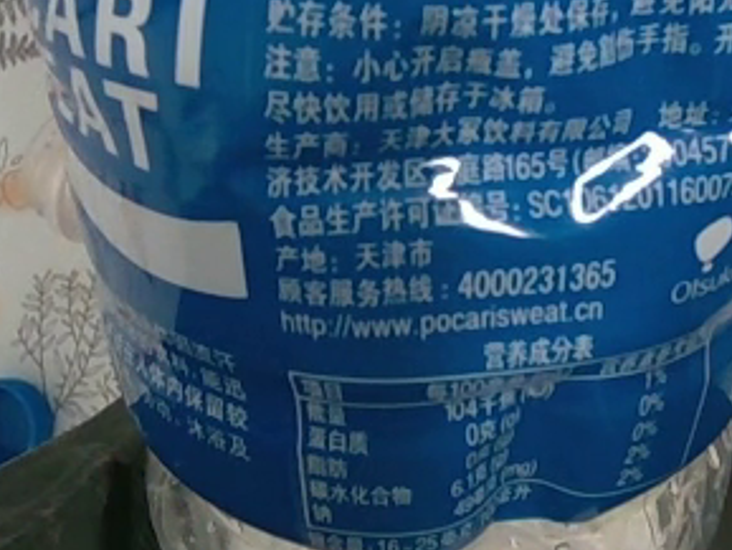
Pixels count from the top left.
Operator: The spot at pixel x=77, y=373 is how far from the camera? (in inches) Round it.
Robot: 13in
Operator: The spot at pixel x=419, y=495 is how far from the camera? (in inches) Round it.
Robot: 3in
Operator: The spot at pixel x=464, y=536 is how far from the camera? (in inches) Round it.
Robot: 3in
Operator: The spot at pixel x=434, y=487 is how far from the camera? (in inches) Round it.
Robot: 3in
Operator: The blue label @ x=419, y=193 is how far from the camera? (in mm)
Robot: 61mm
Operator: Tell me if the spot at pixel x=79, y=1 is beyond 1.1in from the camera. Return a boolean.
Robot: True
